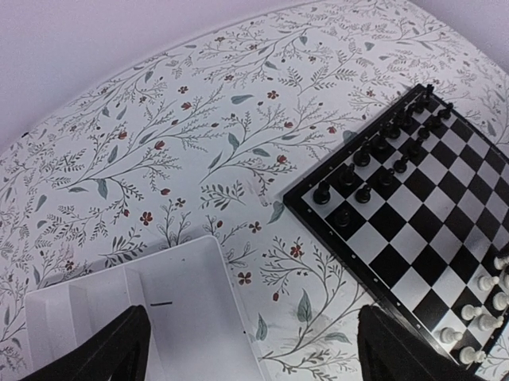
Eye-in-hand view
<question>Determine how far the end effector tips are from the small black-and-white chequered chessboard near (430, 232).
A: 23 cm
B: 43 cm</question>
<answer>A</answer>
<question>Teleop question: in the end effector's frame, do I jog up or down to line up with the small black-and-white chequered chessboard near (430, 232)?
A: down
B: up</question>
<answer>A</answer>
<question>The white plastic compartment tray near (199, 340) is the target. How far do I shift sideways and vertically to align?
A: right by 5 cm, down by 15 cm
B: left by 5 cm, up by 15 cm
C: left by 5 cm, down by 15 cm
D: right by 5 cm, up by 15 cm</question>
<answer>C</answer>
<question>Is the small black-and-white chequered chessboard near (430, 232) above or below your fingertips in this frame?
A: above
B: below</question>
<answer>A</answer>
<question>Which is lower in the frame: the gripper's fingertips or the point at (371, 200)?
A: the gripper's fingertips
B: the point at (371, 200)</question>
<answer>A</answer>
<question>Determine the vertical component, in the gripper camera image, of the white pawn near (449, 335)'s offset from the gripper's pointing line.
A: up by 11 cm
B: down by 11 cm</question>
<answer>B</answer>
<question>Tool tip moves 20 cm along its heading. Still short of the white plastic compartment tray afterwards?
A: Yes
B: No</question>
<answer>B</answer>
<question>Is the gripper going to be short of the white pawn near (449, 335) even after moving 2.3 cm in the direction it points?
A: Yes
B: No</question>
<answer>A</answer>
